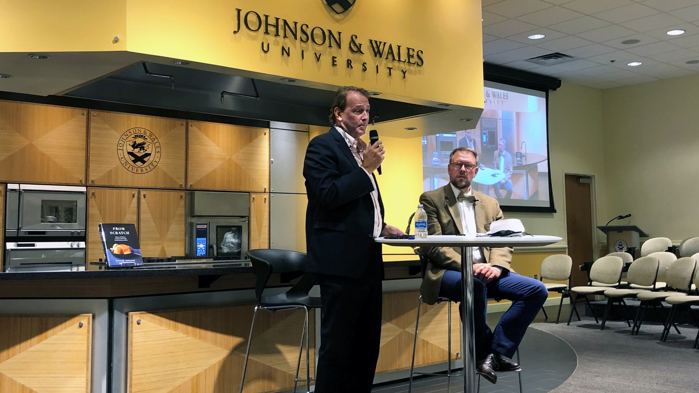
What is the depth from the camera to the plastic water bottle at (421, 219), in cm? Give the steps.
Opposite edges: (420, 204), (421, 238)
Physical span across the view: about 15.9 cm
Apparent span = sqrt((421 - 420)^2 + (238 - 204)^2) = 34 px
Focal length: about 610 px
Distance = focal length * physical span / apparent span = 610 * 15.9 / 34 = 285.3 cm
